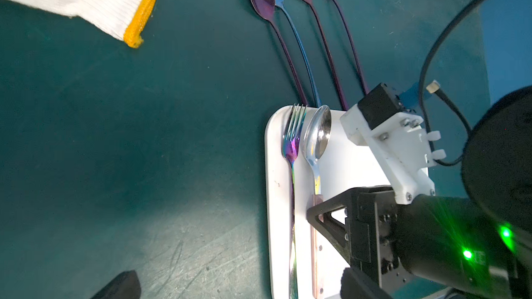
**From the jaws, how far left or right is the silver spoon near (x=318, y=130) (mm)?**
right: 86 millimeters

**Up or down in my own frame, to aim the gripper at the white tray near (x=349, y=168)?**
down

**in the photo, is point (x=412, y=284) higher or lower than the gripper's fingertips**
lower

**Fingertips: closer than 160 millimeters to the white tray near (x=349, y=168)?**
nope

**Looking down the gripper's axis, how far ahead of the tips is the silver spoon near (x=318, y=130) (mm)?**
~156 millimeters

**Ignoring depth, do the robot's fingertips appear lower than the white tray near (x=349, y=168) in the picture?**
yep

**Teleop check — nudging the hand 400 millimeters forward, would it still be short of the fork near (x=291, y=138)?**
nope

